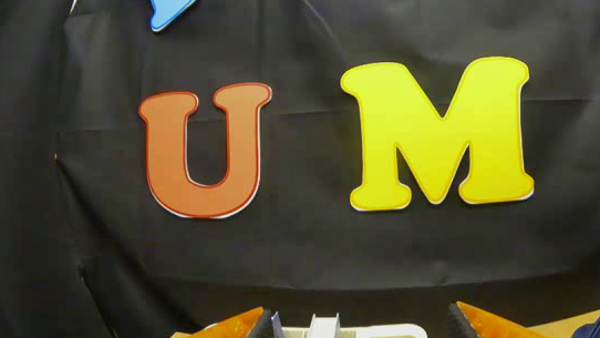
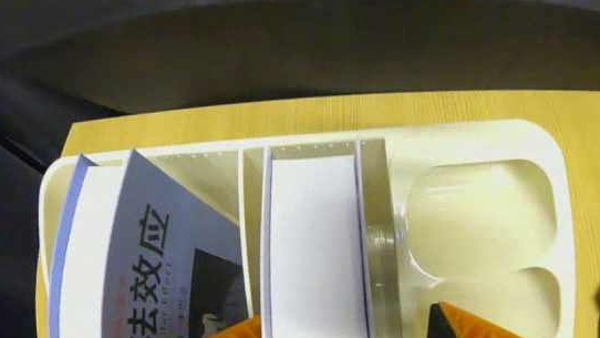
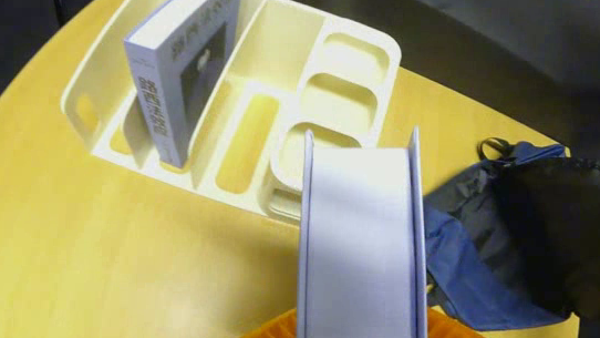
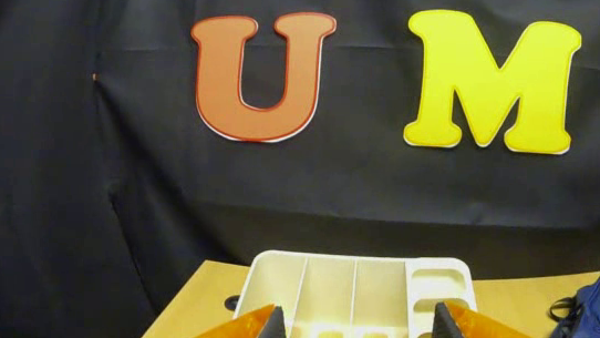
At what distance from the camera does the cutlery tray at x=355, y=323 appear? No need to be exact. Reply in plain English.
In this image, the depth of the cutlery tray at x=355, y=323 is roughly 56cm.
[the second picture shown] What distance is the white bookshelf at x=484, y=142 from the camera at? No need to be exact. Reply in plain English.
Measured from the camera, the white bookshelf at x=484, y=142 is 17cm away.
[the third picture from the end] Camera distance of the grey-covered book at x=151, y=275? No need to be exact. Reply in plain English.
Seen from the camera, the grey-covered book at x=151, y=275 lies at a depth of 13cm.
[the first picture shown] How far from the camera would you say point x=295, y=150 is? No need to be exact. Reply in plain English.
The camera sees point x=295, y=150 at a depth of 60cm.
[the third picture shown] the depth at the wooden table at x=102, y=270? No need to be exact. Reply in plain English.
The camera's distance to the wooden table at x=102, y=270 comes out to 38cm.
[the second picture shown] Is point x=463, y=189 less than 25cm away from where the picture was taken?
yes
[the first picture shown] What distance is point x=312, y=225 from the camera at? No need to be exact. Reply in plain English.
The distance from the camera to point x=312, y=225 is 60cm.
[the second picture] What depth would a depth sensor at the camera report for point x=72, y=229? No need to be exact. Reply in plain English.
Judging by eye, point x=72, y=229 is 11cm from the camera.
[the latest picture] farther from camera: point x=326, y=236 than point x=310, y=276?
yes
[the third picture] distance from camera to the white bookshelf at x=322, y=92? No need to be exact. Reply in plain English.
The range from the camera to the white bookshelf at x=322, y=92 is 38cm.
